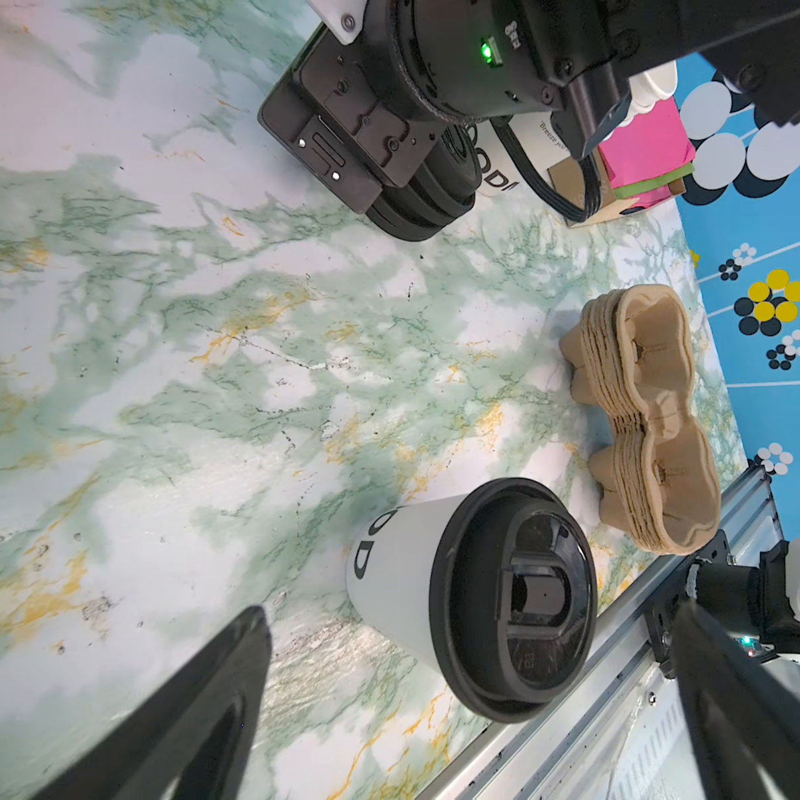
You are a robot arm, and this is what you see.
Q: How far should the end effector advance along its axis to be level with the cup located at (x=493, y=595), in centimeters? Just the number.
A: 4.9
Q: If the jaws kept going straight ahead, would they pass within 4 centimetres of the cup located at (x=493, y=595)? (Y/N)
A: N
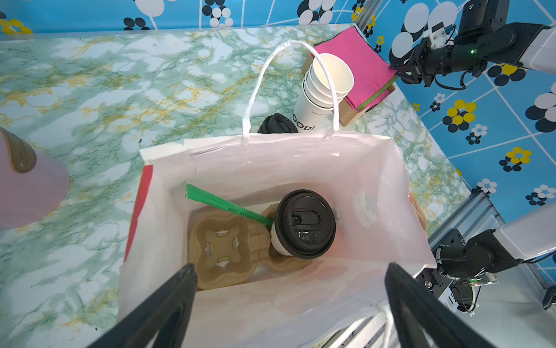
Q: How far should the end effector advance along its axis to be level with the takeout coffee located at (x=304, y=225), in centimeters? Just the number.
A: 13.3
